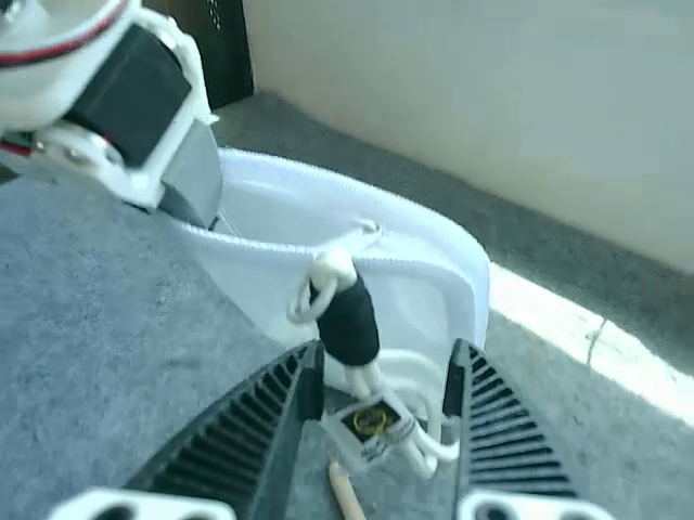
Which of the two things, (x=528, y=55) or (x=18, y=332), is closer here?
(x=18, y=332)

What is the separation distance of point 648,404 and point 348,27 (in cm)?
50.1

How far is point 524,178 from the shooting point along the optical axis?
0.511m

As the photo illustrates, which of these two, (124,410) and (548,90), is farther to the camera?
(548,90)

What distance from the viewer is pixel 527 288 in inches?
16.49

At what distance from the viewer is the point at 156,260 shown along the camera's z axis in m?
0.450

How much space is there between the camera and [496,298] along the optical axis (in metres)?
0.411

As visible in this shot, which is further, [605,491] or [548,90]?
[548,90]

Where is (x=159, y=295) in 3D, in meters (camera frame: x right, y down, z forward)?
(-0.169, 0.029, 0.414)

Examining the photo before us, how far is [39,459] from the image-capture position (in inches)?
11.92

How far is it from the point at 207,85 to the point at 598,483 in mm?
702

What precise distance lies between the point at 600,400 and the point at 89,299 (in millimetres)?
402

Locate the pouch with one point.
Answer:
(358, 226)

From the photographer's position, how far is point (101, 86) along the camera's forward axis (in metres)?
0.110

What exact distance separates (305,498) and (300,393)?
202 millimetres

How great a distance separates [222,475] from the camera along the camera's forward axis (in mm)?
83

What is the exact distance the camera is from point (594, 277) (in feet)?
1.411

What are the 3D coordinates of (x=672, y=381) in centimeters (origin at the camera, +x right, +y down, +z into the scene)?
(22.1, 8.6, 34.6)
